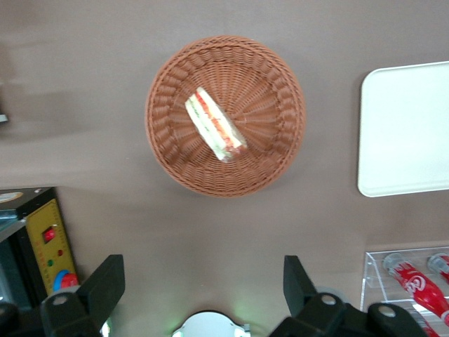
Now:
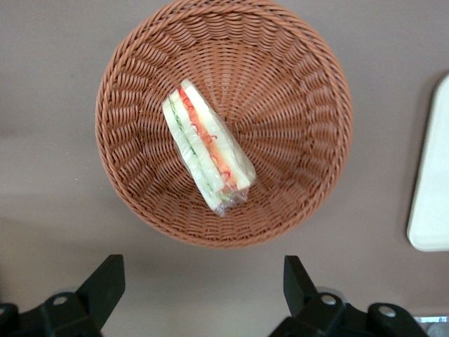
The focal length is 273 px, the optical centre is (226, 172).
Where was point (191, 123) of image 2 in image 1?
[204, 113]
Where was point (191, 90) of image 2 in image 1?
[203, 93]
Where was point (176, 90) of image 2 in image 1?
[193, 94]
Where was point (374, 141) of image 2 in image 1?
[326, 121]
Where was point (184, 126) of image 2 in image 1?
[200, 115]
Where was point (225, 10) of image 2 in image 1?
[221, 45]
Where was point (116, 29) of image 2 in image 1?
[154, 58]
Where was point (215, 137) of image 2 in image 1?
[219, 119]
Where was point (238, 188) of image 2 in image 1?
[235, 147]
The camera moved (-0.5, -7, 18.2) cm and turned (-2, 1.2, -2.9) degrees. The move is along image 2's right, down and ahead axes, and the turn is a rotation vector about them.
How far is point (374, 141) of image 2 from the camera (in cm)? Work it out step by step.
Same point in image 1: (326, 121)
Lens distortion: small
With the camera's turn undone = (326, 121) rotated by (2, -1.2, 2.9) degrees = (323, 116)
Disparity in x = 323 − 374 = -51 px
Pixels from centre = 323 − 226 = 97 px
Depth = (focal length × move right − pixels from centre × move ahead) ÷ disparity = (273 × (-0.5) − 97 × 18.2) ÷ (-51) = (-136.5 − 1765.4) ÷ (-51) = -1901.9 ÷ (-51) = 37.3 cm
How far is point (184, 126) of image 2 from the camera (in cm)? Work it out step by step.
Same point in image 1: (200, 115)
Lens distortion: small
With the camera's turn undone = (200, 115) rotated by (2, -1.2, 2.9) degrees = (197, 103)
Disparity in y = 103 − 126 = -23 px
Pixels from centre = 103 − 172 = -69 px
Depth = (focal length × move down − pixels from centre × move ahead) ÷ disparity = (273 × (-7) − (-69) × 18.2) ÷ (-23) = (-1911 − (-1255.8)) ÷ (-23) = -655.2 ÷ (-23) = 28.5 cm
